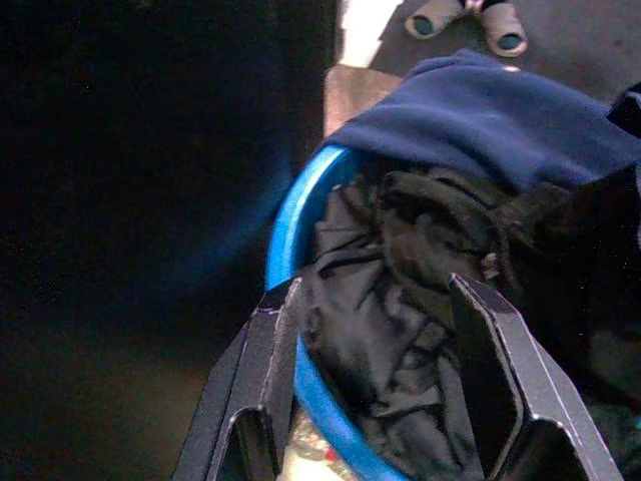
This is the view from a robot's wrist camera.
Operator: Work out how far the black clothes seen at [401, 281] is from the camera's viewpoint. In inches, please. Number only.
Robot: 11.0
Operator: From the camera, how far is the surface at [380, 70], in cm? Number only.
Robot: 107.1
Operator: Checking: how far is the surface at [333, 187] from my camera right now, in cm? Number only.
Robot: 30.3
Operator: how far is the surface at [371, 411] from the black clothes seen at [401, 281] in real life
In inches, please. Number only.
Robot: 3.4
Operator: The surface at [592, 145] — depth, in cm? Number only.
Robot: 26.7
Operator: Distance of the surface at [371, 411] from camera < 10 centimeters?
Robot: no
